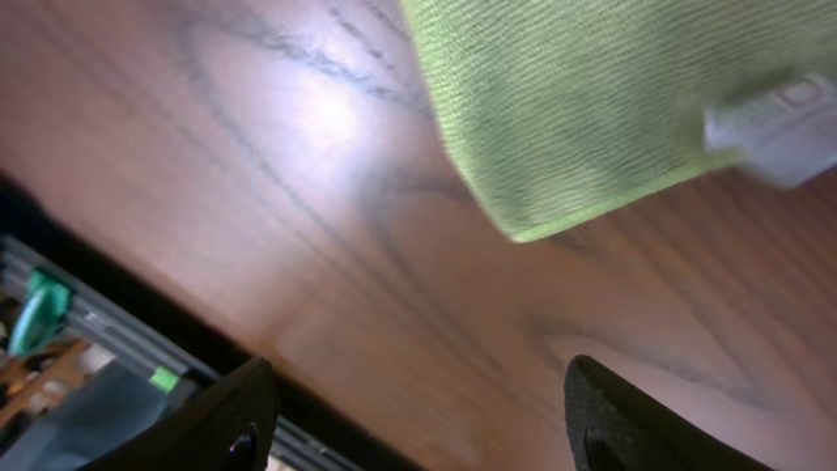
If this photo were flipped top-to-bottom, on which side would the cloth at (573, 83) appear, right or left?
right

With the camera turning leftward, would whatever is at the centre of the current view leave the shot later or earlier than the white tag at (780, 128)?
later

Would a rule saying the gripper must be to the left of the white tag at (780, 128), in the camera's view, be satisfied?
yes

